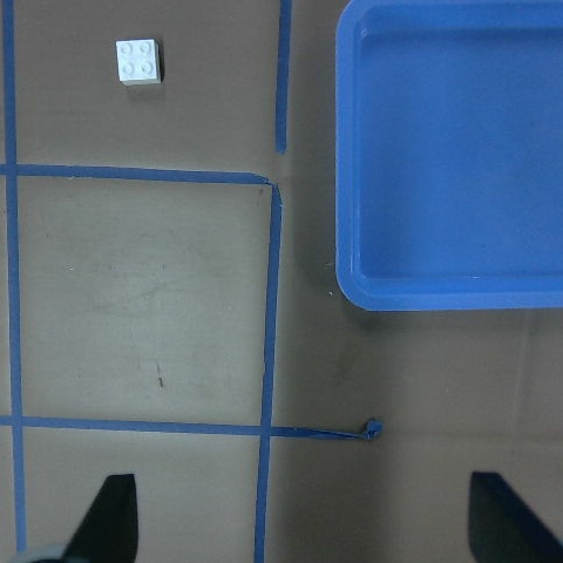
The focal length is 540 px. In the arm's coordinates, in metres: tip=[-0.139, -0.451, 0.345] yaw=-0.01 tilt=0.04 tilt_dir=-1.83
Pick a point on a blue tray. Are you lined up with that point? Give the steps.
Blue tray: pixel (486, 116)
Going straight down, the gripper lands at: (280, 290)
Gap right in the image ≈ 0.182 m
Gap up in the image ≈ 0.156 m
Image right, in the arm's axes = (cos(yaw), sin(yaw)) = (cos(-0.01), sin(-0.01)) = (1.000, -0.010)
Image up, in the arm's axes = (-sin(yaw), cos(yaw)) = (0.010, 1.000)
Move = gap right · image right + gap up · image up = 0.182 · (1.000, -0.010) + 0.156 · (0.010, 1.000) = (0.184, 0.154) m
New position = tip + move = (-0.139, -0.451) + (0.184, 0.154) = (0.045, -0.297) m
Length of the move = √(0.184² + 0.154²) = 0.240 m
Lined up (within 0.02 m)? 0.240 ≥ 0.02, so no
